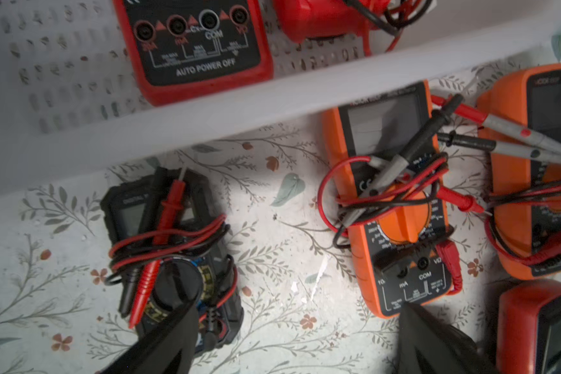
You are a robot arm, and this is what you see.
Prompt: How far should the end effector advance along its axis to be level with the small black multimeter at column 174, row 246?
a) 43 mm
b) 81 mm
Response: a

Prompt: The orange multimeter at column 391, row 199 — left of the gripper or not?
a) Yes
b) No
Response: b

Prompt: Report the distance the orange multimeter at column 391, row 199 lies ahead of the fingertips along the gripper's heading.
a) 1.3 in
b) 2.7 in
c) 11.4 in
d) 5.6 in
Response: b

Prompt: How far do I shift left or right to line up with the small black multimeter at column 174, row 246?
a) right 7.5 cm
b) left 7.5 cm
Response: b

